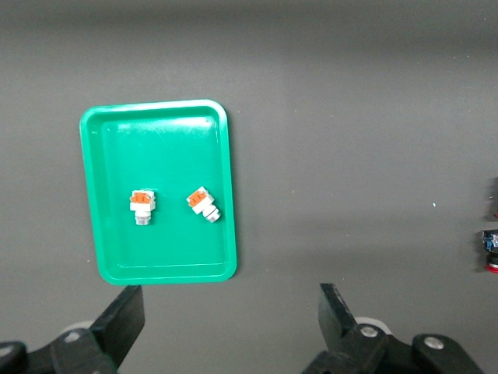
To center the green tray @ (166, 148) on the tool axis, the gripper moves 14.8 centimeters left and 10.5 centimeters up.
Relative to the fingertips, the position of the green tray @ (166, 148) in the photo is higher.
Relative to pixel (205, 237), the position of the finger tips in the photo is lower.
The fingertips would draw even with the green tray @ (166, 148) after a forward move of 40.7 centimeters.
